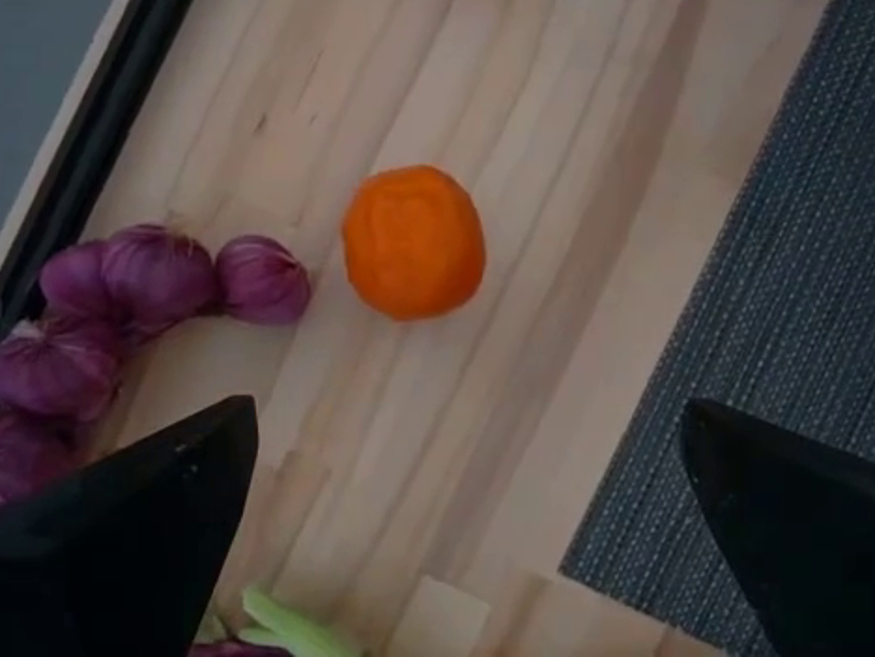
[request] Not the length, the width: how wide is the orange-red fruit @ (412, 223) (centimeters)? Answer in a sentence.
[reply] The orange-red fruit @ (412, 223) has a width of 6.4 centimetres.
